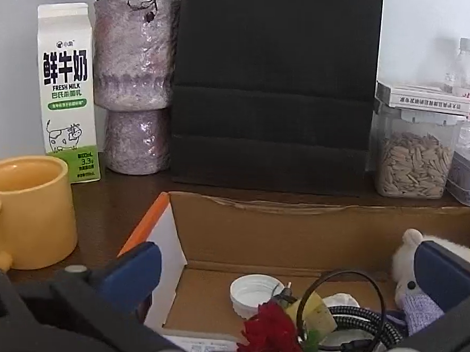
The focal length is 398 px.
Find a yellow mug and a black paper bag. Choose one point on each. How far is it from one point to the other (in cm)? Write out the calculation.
Yellow mug: pixel (25, 212), depth ≈ 26.8 cm
Black paper bag: pixel (280, 64), depth ≈ 47.9 cm
Offset across the image ≈ 25.6 cm
Depth offset = 47.9 - 26.8 = 21.1 cm
Total distance = sqrt(offset across the image^2 + depth offset^2) = sqrt(25.6^2 + 21.1^2) = 33.2 cm
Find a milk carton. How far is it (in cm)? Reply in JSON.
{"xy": [71, 90], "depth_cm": 43.5}
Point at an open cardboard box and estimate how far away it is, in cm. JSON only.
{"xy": [323, 228], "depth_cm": 31.7}
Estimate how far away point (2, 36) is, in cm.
56.5
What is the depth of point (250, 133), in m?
0.500
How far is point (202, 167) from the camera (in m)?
0.513
